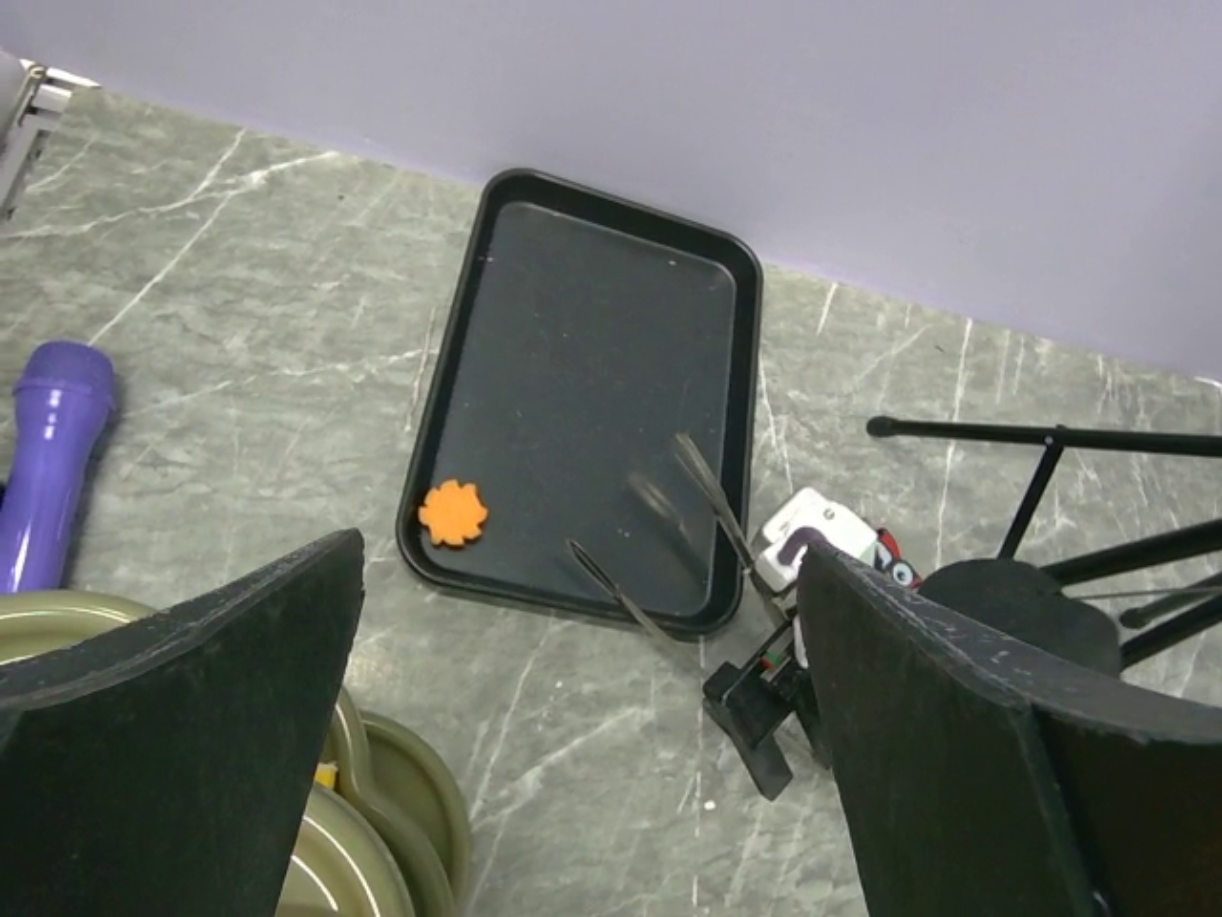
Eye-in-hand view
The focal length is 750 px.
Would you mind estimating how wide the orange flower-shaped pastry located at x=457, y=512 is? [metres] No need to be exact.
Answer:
0.04 m
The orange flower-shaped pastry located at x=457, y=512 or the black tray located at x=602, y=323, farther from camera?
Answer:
The black tray
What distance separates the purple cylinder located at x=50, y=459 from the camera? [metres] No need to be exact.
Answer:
0.42 m
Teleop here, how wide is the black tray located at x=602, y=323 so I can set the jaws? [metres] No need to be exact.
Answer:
0.25 m
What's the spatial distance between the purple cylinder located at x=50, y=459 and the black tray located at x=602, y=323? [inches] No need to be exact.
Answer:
15 in
